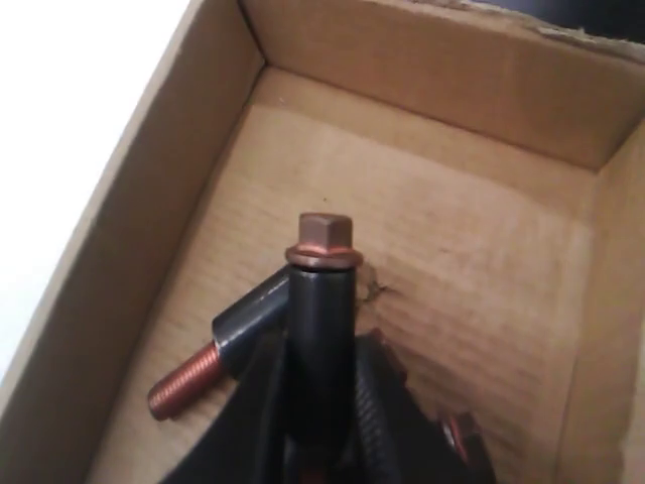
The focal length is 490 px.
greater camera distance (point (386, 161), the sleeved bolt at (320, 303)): Point (386, 161).
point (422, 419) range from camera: 91 millimeters.
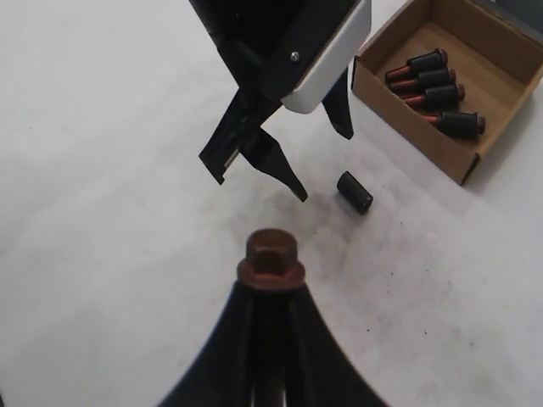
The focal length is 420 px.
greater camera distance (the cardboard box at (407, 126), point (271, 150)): The cardboard box at (407, 126).
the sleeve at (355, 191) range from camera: 380 millimeters.
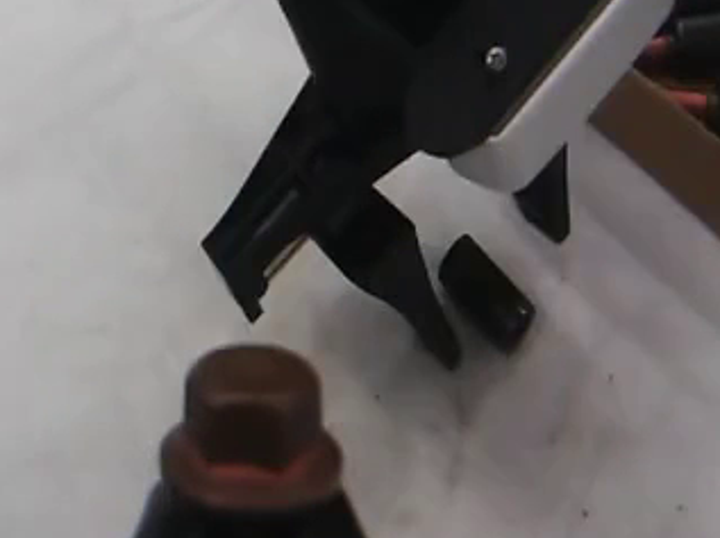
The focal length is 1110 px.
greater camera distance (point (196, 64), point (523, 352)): Point (196, 64).
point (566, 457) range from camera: 375 millimeters.
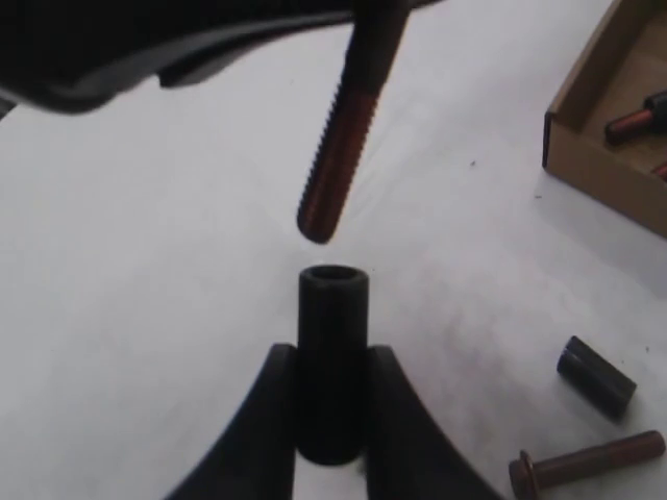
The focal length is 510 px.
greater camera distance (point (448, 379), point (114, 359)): Point (114, 359).
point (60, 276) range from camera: 380 millimeters.
